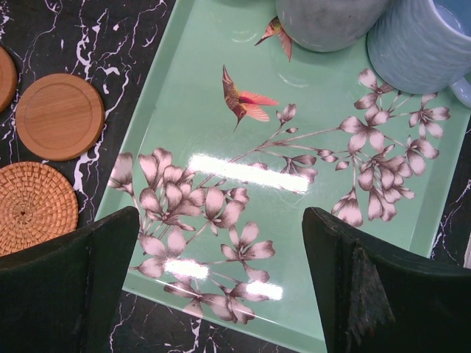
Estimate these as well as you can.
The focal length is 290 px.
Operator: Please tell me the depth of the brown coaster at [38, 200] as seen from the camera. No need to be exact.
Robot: Estimated at 28 cm.
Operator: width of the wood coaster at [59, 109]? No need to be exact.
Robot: It measures about 9 cm.
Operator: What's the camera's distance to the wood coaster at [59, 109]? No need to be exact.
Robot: Roughly 29 cm.
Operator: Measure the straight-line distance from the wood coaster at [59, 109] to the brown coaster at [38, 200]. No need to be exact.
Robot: Straight line: 9 cm.
